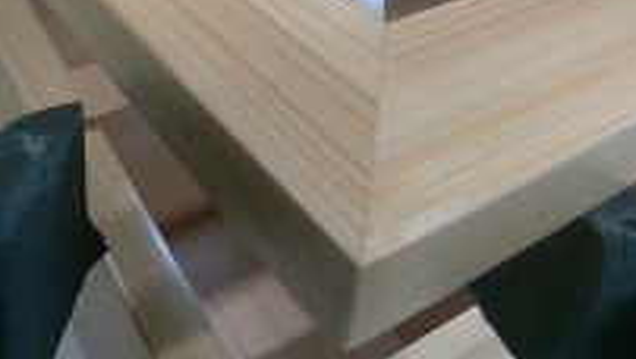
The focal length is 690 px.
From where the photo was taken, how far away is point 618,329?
8.0 cm

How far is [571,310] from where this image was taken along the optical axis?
0.082 metres

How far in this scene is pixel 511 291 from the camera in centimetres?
9.3

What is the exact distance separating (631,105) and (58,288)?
70 mm

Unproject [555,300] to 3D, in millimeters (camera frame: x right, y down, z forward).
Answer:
(27, 14, 85)

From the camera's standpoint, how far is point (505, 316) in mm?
94

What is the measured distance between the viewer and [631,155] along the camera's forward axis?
0.268 feet

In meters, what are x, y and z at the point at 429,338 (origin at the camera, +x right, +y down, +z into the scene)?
(0.018, 0.026, 0.117)

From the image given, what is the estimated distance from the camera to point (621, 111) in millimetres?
79

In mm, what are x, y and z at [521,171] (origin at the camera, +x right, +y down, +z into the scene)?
(19, -1, 71)

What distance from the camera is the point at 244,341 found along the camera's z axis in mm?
192

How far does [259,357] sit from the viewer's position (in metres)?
0.190

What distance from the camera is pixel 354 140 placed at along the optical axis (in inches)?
2.79
